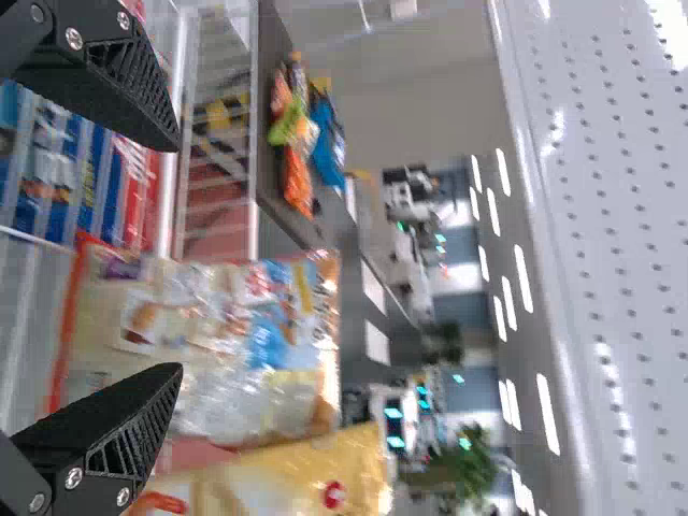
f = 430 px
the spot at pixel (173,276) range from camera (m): 0.292
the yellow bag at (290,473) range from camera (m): 0.273
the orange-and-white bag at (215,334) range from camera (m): 0.285
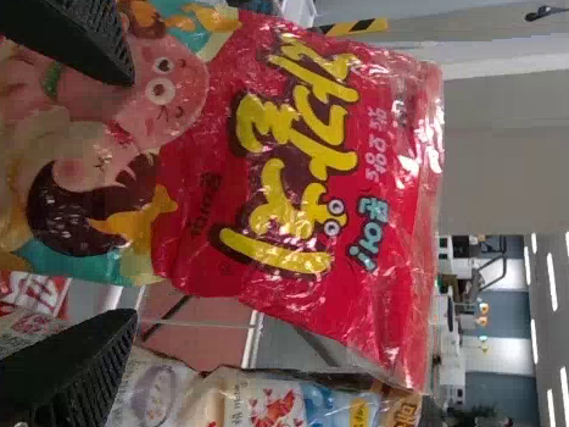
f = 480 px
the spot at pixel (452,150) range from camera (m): 1.774
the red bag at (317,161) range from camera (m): 0.193
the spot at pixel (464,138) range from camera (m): 1.721
